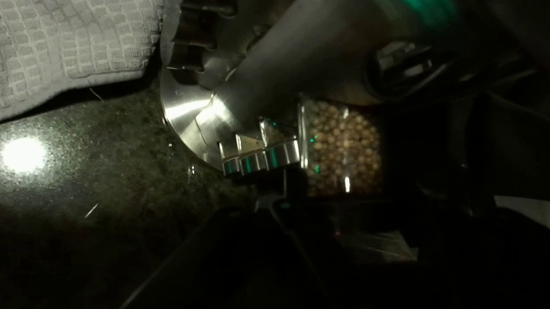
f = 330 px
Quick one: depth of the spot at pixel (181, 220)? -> 14.0 inches
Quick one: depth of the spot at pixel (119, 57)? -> 12.4 inches
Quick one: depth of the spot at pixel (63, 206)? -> 12.6 inches
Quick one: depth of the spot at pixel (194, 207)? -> 14.3 inches
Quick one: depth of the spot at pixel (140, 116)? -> 13.8 inches
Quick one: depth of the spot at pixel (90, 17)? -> 12.6 inches
